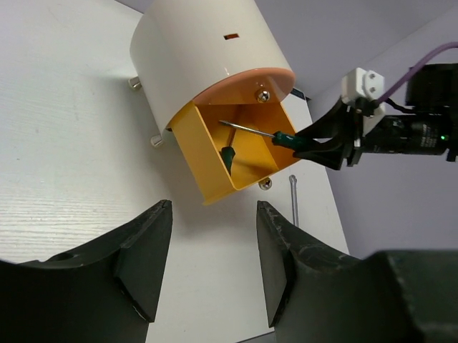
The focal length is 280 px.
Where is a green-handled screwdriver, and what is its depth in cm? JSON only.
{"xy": [287, 141], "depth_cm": 46.0}
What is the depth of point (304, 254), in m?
0.08
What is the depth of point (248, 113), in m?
0.56
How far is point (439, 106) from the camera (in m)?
0.36
